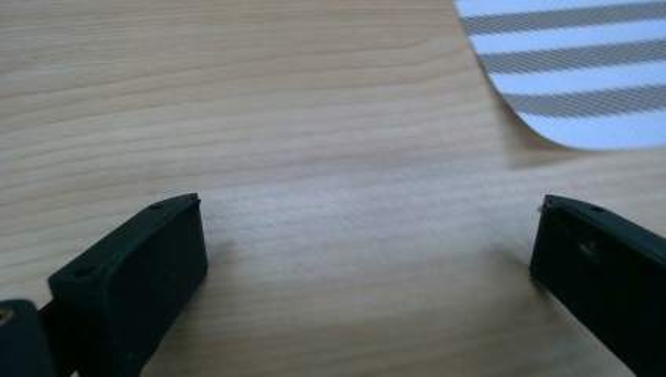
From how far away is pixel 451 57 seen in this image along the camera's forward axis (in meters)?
0.132

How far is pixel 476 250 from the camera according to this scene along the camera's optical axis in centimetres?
9.9

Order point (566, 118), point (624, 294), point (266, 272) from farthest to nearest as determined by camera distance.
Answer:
1. point (566, 118)
2. point (266, 272)
3. point (624, 294)

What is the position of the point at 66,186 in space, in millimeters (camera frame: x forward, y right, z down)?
(109, -86, -1)

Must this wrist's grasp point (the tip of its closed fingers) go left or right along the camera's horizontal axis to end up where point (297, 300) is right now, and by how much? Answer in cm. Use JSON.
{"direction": "left", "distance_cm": 1.9}

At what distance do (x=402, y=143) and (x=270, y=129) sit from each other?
0.045 m

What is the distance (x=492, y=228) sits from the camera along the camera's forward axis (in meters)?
0.102

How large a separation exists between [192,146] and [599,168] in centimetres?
13.5

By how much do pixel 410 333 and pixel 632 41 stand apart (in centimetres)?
14.6

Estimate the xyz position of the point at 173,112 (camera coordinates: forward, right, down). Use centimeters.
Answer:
(12.1, -5.7, -2.7)

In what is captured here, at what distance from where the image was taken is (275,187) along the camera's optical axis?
0.356 feet

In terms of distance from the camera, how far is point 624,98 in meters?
0.122

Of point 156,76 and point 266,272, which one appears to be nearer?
point 266,272

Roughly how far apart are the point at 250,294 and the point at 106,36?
4.85 inches

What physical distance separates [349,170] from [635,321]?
0.076 m

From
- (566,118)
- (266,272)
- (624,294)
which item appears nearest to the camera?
(624,294)

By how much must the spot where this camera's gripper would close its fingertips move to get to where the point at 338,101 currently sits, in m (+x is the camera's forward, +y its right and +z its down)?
(0.010, -0.008, -0.039)

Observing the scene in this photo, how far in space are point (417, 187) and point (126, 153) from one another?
97 millimetres

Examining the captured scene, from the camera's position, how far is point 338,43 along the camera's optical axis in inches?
5.36

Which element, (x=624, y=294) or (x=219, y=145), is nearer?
(x=624, y=294)

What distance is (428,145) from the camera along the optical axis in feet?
0.377

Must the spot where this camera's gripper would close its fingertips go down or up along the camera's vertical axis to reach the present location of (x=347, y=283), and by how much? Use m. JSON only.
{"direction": "down", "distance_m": 0.019}

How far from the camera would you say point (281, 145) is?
0.115 meters

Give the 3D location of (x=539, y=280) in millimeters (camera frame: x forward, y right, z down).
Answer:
(93, 57, 25)

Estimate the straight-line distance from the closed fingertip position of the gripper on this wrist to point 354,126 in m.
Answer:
0.030

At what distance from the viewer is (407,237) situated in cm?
10.1
